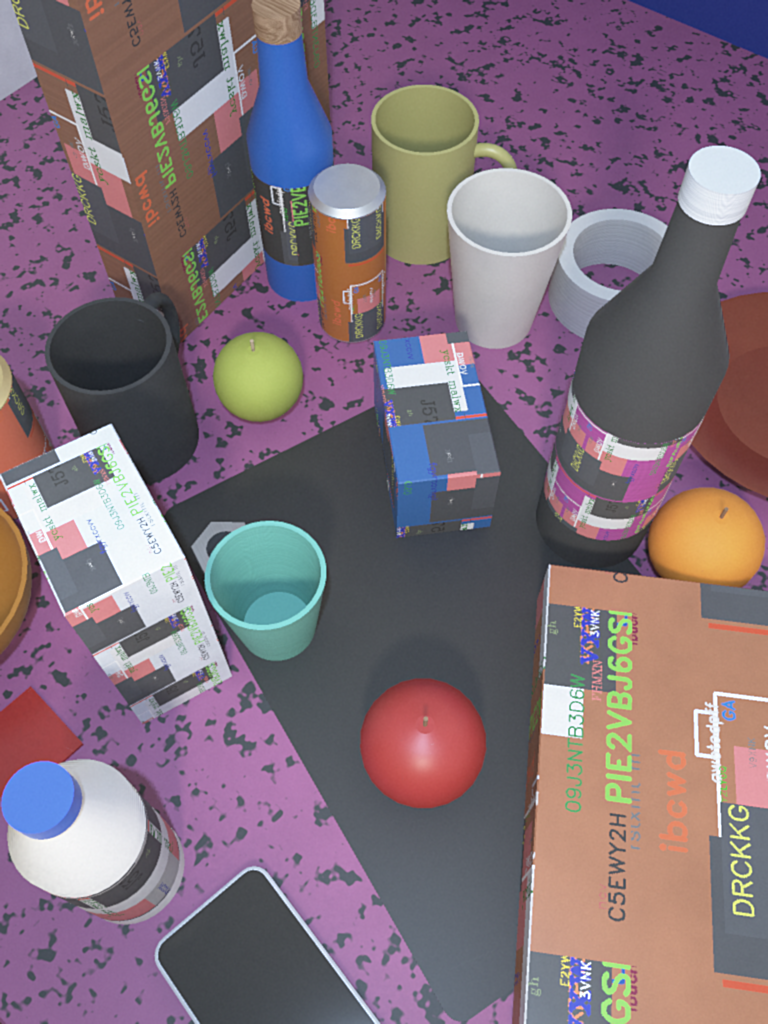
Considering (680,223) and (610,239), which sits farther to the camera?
(610,239)

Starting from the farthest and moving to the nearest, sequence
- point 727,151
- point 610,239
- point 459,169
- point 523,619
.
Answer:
point 610,239 > point 459,169 > point 523,619 > point 727,151

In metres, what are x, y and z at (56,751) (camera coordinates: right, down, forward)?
(-0.200, 0.147, 0.577)

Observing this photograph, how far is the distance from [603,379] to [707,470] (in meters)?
0.232

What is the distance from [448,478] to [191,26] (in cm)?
31.9

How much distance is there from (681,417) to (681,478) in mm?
196

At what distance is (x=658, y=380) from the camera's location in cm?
47.3

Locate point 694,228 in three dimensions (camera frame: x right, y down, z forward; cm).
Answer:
(13.6, -12.4, 41.3)

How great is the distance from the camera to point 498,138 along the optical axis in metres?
0.863

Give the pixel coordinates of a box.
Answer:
(118, 572)

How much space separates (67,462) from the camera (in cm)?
48.6

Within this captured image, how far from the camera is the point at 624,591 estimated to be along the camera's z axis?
0.574 m

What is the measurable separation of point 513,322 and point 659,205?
0.218 metres

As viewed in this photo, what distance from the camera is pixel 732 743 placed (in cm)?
52.7

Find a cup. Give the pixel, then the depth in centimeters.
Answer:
(268,587), 62.2 centimeters

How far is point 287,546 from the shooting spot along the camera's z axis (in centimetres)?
58.5

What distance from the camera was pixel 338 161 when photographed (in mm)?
848

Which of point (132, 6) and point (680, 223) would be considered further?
point (132, 6)

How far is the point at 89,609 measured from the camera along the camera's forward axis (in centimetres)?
45.0
